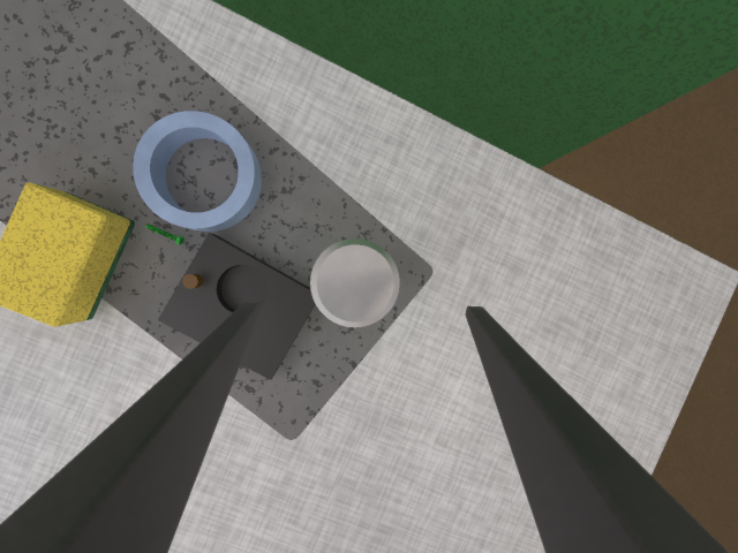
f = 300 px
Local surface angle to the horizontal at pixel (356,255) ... 0°
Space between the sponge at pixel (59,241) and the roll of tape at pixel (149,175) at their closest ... 1 inch
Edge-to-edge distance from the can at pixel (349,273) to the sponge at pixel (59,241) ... 7 inches
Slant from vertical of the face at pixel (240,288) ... 90°
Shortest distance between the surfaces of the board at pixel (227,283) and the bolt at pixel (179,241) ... 1 inch
